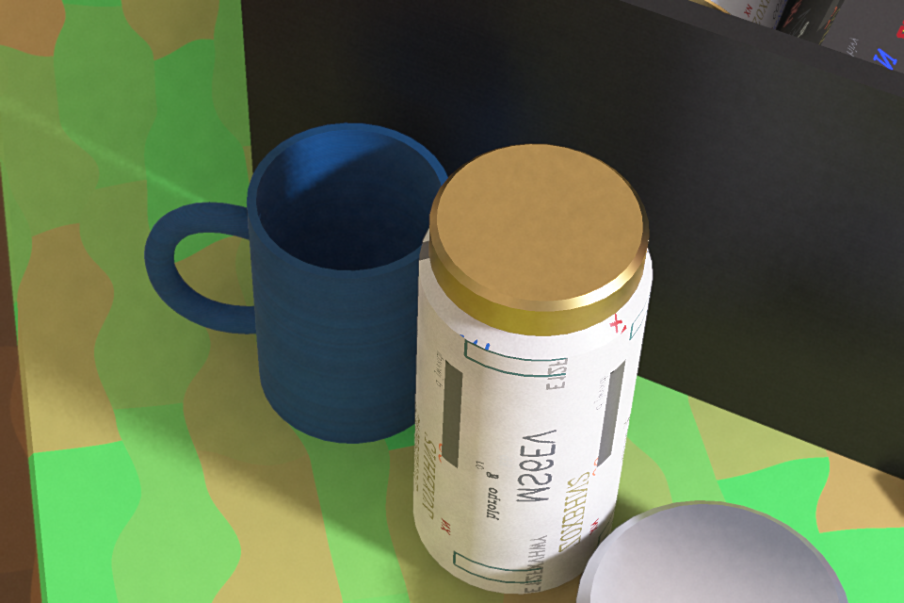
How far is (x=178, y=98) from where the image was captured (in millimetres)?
815

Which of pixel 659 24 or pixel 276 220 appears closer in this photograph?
pixel 659 24

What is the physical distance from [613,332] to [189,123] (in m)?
0.28

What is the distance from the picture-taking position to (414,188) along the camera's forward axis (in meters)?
0.69

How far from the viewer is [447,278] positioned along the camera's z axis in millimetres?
574

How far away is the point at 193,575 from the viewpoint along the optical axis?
68.2 centimetres

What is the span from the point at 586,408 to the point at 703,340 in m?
0.12

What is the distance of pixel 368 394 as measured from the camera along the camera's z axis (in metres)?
0.69

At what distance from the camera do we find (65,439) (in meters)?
0.71

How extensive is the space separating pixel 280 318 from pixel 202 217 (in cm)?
4.1

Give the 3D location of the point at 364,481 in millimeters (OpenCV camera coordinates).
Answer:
(-29, 61, 707)

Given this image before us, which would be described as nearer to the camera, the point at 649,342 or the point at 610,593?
the point at 610,593

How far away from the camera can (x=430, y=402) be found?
0.62 metres

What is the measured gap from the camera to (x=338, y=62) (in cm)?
68.7

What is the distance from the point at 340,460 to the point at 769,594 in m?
0.16

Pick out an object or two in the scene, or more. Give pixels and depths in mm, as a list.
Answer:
- mug [311,313]: 663 mm

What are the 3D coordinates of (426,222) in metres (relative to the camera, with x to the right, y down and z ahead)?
(-0.009, -0.026, 0.701)
